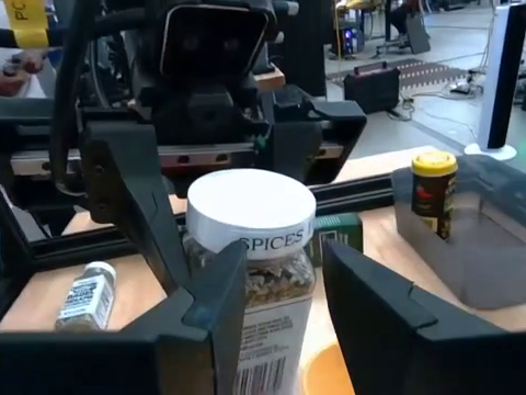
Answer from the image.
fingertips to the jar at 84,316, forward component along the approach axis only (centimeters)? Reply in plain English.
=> 23.1 centimeters or so.
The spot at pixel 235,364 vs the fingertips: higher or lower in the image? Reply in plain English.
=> In the image, the spot at pixel 235,364 appears lower than the fingertips.
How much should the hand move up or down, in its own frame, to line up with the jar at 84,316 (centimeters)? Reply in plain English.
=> Target offset 21.1 centimeters down.
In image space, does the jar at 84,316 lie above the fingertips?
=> No.
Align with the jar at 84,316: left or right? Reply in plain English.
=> left
